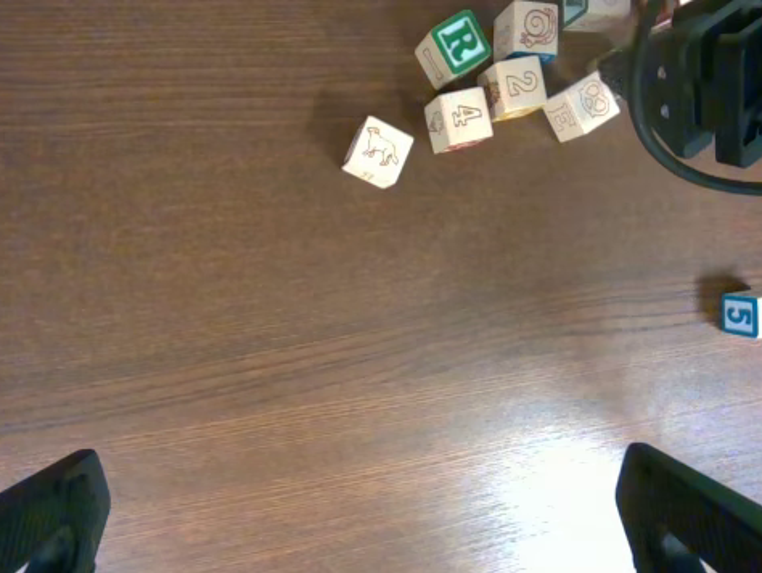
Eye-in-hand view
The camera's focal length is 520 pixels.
Hey, how wide's the plain pale cube at (376, 155) (mm)? Answer: 32
I'd like the distance from the camera to the block at (452, 50). In mm, please. Answer: 308
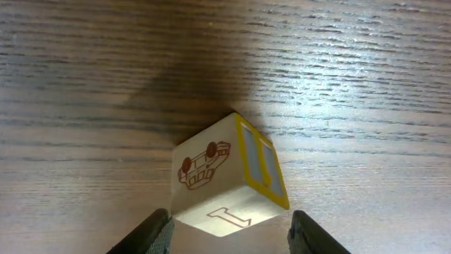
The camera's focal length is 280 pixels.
Hey, how wide's the block at (229, 195) (mm)? Answer: 42
I'd like the distance from the camera to the block at (229, 195). In mm, please. Answer: 85
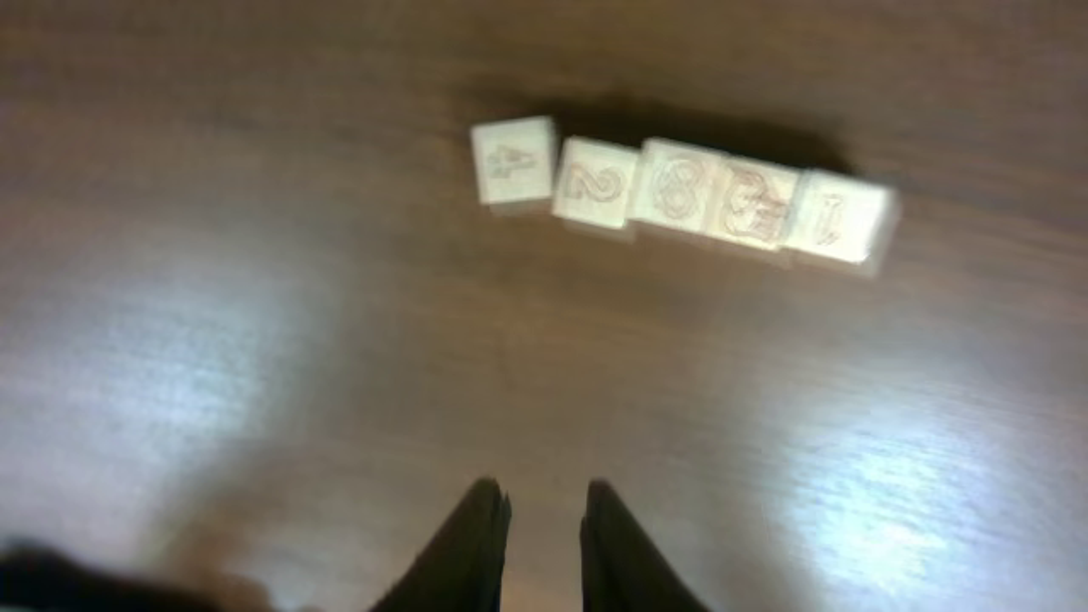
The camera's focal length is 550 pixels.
I'd like the distance from the camera to the block at (512, 143). In mm, please. Answer: 215
